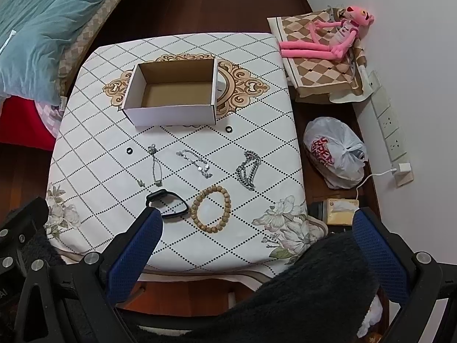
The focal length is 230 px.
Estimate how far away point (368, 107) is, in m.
0.830
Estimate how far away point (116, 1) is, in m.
0.724
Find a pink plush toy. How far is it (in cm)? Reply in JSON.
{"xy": [338, 51], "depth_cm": 75.2}
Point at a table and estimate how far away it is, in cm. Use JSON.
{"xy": [86, 159], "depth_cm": 38.5}
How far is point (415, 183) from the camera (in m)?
0.582
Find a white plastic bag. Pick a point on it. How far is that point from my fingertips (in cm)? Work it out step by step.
Where the fingertips would meet: pixel (259, 206), depth ≈ 12.9 cm
White plastic bag: pixel (336, 153), depth ≈ 74.1 cm
Forward = object depth - fingertip depth = 74.1 - 12.9 = 61.2 cm
Right of the fingertips ≈ 26.6 cm
Down from the fingertips ≈ -0.4 cm
Distance = √(forward² + right² + down²) = √(61.2² + 26.6² + (-0.4)²) = 66.7 cm
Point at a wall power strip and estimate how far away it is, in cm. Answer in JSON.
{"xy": [392, 129], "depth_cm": 68.9}
